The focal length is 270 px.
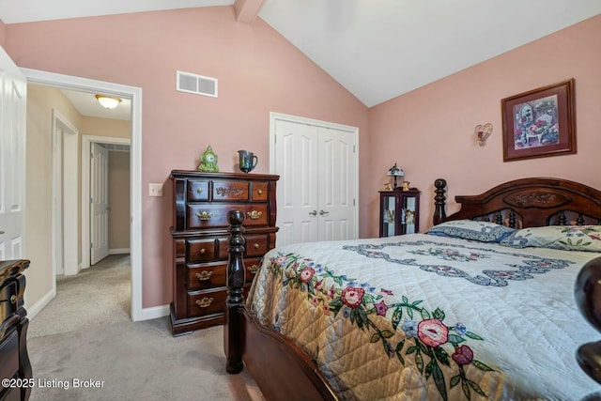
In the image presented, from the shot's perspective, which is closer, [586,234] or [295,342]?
[295,342]

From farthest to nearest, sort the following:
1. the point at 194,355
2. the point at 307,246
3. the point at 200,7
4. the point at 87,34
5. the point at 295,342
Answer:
the point at 200,7 > the point at 87,34 > the point at 194,355 > the point at 307,246 > the point at 295,342

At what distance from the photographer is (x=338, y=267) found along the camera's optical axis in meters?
1.18

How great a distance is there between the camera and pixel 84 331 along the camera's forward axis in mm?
2238

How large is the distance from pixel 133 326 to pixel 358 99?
3695mm

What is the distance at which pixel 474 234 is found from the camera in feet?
7.13

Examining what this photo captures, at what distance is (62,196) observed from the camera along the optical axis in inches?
151

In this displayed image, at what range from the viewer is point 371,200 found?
3.85 m

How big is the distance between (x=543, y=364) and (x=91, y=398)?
2054 mm

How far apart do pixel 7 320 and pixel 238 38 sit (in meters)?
3.01

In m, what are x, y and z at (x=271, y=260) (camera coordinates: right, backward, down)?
(-0.16, -1.55, 0.34)

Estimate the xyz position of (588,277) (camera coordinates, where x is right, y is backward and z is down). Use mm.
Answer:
(367, -346, 98)

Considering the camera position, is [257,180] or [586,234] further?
[257,180]

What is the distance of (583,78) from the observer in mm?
2025

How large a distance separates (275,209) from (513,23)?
253 cm

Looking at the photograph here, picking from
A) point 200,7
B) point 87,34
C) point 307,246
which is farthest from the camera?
point 200,7

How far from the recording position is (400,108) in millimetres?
3441

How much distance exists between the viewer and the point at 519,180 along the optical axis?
230 cm

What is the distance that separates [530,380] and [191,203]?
2251 mm

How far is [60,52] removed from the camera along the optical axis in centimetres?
221

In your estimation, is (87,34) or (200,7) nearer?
(87,34)

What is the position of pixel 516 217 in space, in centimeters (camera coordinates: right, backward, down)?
(185, -232, 15)

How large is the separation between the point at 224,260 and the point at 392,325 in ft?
6.14
